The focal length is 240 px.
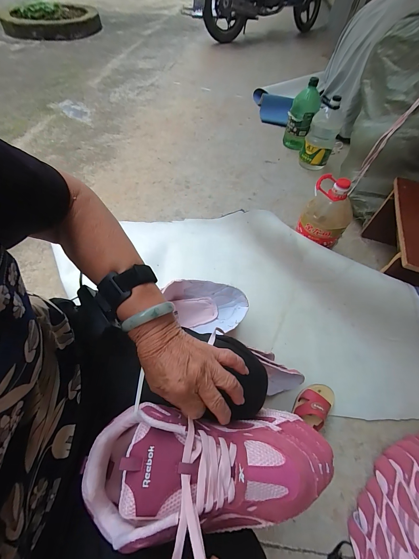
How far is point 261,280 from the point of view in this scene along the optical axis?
0.938 m

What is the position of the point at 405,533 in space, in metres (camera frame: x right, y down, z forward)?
(0.397, 0.514, 0.491)

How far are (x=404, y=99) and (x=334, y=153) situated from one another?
1.737 ft

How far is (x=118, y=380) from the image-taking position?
35.4 centimetres

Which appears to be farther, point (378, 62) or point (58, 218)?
point (378, 62)

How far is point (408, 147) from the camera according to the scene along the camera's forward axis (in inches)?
35.64

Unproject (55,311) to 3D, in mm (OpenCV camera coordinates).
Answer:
(-199, 42, 315)

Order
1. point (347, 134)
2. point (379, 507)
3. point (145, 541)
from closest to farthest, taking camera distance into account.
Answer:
point (145, 541), point (379, 507), point (347, 134)

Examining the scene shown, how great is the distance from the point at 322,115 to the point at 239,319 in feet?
4.030

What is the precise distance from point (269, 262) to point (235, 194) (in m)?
0.490

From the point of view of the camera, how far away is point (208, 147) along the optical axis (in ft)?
4.986

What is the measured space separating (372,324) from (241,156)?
48.13 inches

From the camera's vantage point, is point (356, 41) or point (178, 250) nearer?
point (178, 250)

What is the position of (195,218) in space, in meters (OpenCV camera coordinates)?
(-0.067, -0.285, 1.132)

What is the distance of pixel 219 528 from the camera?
271 millimetres

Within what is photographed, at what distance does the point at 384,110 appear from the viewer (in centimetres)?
99.7

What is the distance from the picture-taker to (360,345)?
787 mm

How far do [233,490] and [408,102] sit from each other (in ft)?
4.307

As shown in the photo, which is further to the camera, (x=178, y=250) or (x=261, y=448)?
(x=178, y=250)

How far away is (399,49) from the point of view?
99.7 cm

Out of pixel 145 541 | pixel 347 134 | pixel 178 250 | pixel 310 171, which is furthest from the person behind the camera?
pixel 347 134

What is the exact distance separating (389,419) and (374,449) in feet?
0.308

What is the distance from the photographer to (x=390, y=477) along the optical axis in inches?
22.55
